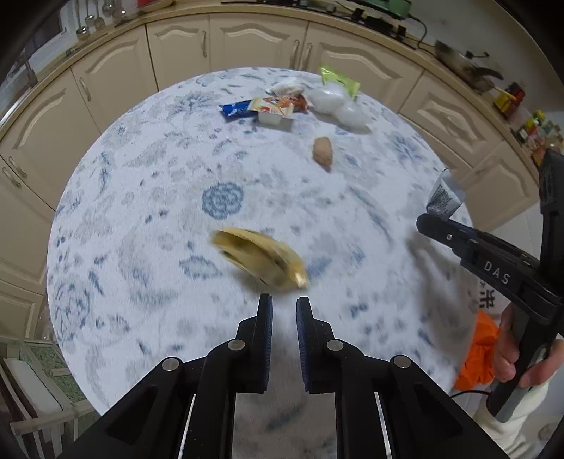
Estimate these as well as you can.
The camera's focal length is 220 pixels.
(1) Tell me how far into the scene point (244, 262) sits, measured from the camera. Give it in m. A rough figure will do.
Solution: Roughly 0.13 metres from the viewpoint.
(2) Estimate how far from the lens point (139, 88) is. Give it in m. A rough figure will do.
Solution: I'd estimate 0.75 metres.
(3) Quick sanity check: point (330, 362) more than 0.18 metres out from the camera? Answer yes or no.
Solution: No.
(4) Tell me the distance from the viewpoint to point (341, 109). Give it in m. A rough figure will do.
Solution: Somewhere near 0.23 metres.
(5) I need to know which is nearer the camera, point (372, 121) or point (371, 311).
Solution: Point (371, 311), by the look of it.
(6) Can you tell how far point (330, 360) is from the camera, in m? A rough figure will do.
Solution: It's roughly 0.07 metres from the lens.
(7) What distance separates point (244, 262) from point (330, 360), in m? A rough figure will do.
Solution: I'd say 0.08 metres.
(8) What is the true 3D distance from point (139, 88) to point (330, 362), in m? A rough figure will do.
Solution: roughly 1.36 metres
